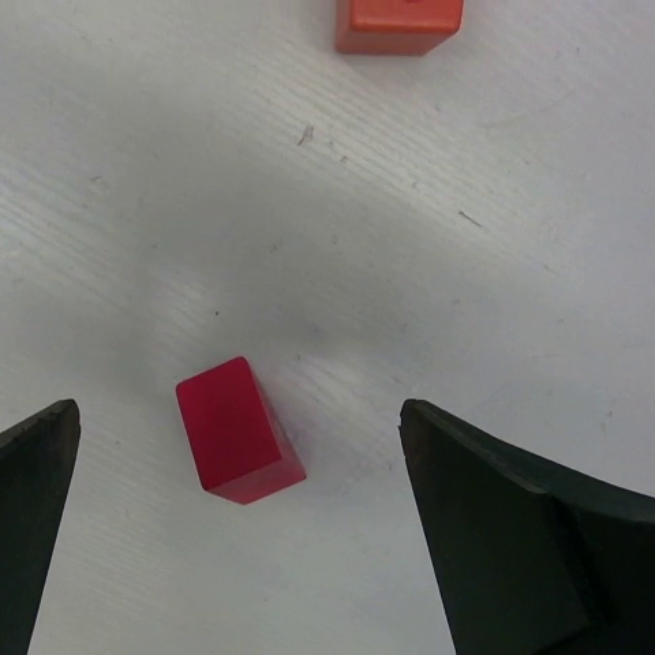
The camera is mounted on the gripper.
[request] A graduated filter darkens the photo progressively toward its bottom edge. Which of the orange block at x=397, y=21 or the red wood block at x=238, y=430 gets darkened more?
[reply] the red wood block
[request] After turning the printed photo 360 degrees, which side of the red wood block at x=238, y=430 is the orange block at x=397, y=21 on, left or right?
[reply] right
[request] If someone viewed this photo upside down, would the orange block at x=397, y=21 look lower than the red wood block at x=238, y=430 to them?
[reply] yes
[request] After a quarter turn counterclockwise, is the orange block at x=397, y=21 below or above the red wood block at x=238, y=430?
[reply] above
